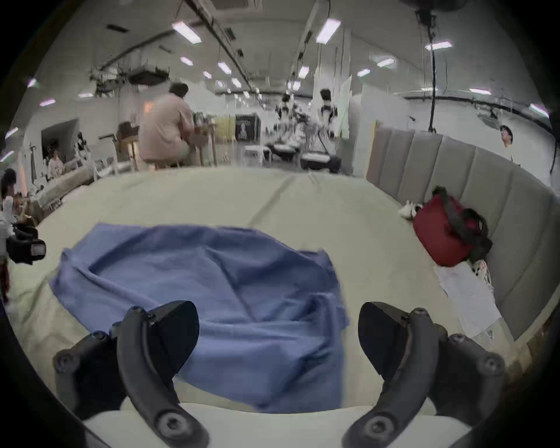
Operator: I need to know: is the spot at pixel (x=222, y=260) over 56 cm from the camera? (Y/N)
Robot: N
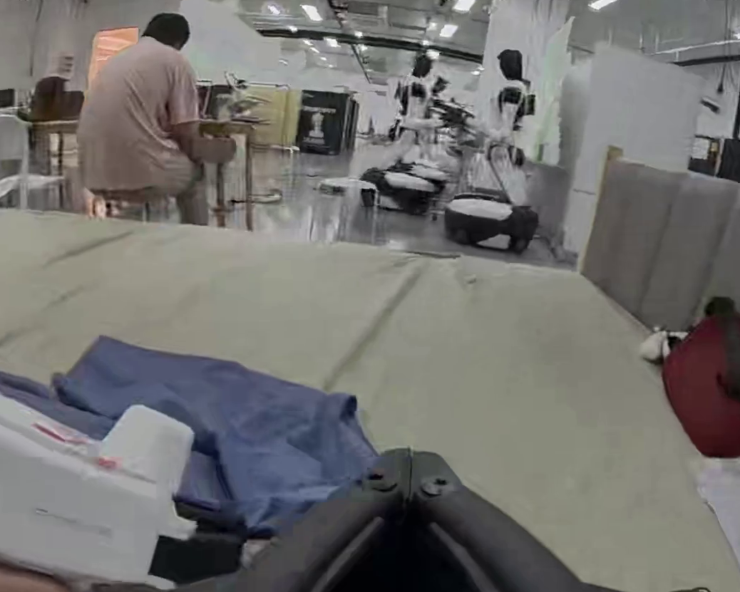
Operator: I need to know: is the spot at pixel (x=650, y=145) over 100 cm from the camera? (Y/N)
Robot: Y
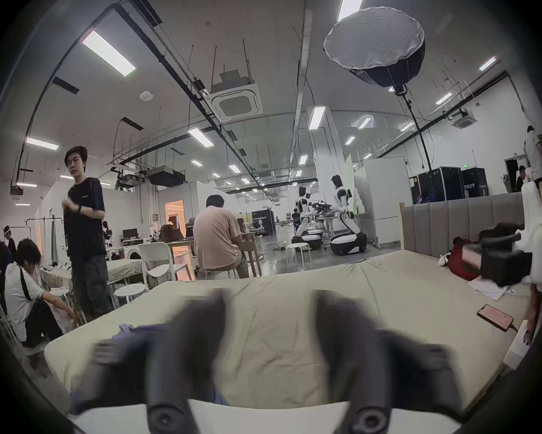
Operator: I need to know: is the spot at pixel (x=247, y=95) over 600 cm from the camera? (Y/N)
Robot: N
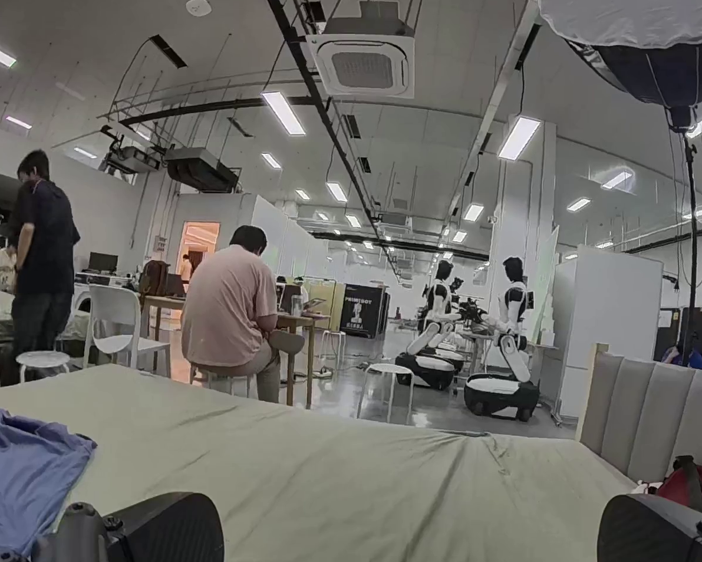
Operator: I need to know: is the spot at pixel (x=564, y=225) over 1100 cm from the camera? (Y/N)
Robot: N
